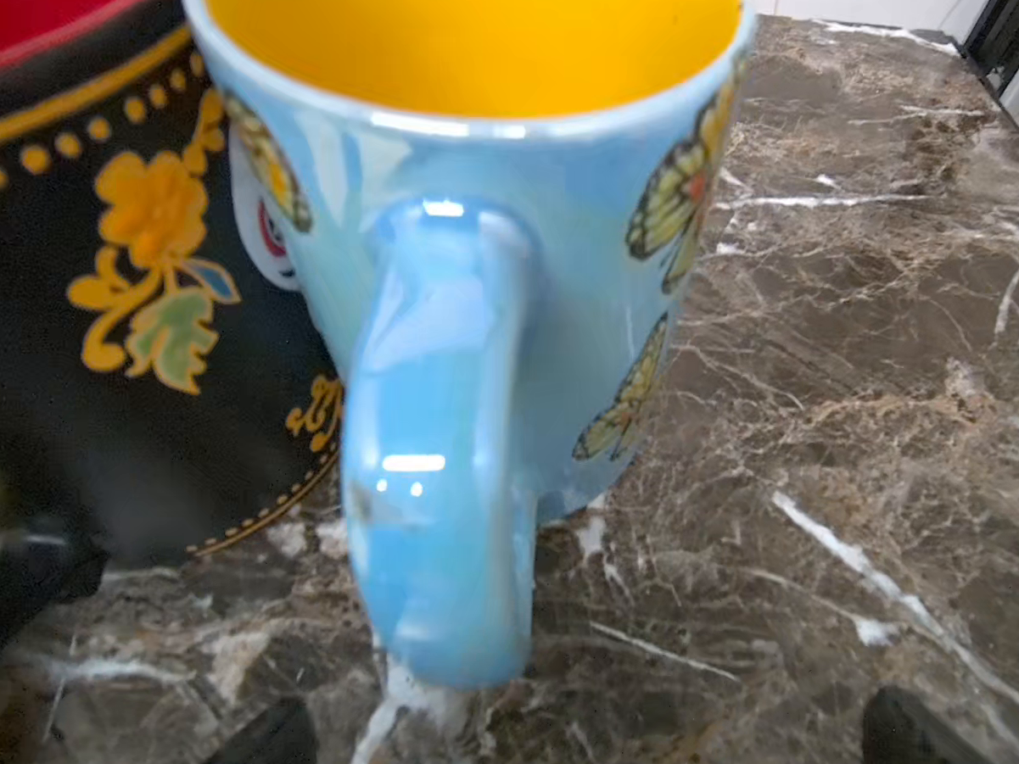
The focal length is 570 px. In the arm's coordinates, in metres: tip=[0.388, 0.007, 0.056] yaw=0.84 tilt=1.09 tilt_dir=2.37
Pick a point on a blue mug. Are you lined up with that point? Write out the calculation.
Blue mug: at (515, 209)
Where the gripper would land if lowered straight down: (567, 754)
Offset right in the picture ≈ -0.013 m
Offset up in the picture ≈ 0.045 m
Picture right, in the arm's axes = (cos(yaw), sin(yaw)) = (cos(0.84), sin(0.84)) = (0.667, 0.745)
Picture up, in the arm's axes = (-sin(yaw), cos(yaw)) = (-0.745, 0.667)
Move = offset right × picture right + offset up × picture up = -0.013 × (0.667, 0.745) + 0.045 × (-0.745, 0.667) = (-0.042, 0.020) m
Goal = tip + move = (0.388, 0.007) + (-0.042, 0.020) = (0.346, 0.027) m
Length of the move = √((-0.042)² + 0.020²) = 0.047 m
Lined up (within 0.02 m)? 0.047 ≥ 0.02, so no
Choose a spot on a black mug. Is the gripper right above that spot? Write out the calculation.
Black mug: at (51, 340)
Where the gripper would land if lowered straight down: (567, 754)
Offset right in the picture ≈ -0.087 m
Offset up in the picture ≈ 0.046 m
Picture right, in the arm's axes = (cos(yaw), sin(yaw)) = (cos(0.84), sin(0.84)) = (0.667, 0.745)
Picture up, in the arm's axes = (-sin(yaw), cos(yaw)) = (-0.745, 0.667)
Move = offset right × picture right + offset up × picture up = -0.087 × (0.667, 0.745) + 0.046 × (-0.745, 0.667) = (-0.092, -0.034) m
Goal = tip + move = (0.388, 0.007) + (-0.092, -0.034) = (0.296, -0.027) m
Length of the move = √((-0.092)² + (-0.034)²) = 0.098 m
Lined up (within 0.02 m)? 0.098 ≥ 0.02, so no
